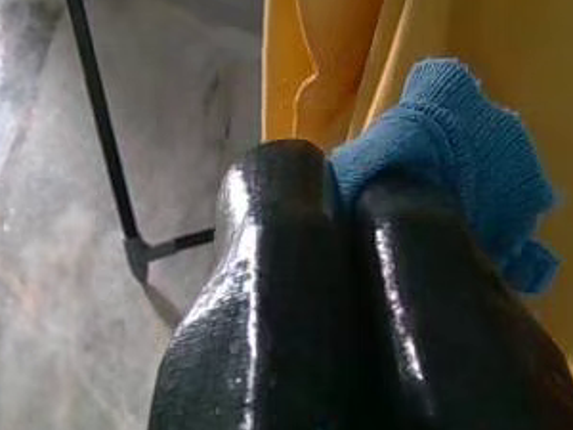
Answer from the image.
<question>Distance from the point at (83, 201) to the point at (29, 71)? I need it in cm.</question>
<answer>26.6</answer>
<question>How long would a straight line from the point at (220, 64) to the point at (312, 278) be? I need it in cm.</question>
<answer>111.8</answer>
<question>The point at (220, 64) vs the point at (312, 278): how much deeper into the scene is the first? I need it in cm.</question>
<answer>108.8</answer>
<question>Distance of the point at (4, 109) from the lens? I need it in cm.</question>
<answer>108.4</answer>
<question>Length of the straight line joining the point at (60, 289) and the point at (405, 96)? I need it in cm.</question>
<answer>87.3</answer>
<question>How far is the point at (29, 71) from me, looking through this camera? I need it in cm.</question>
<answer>112.9</answer>
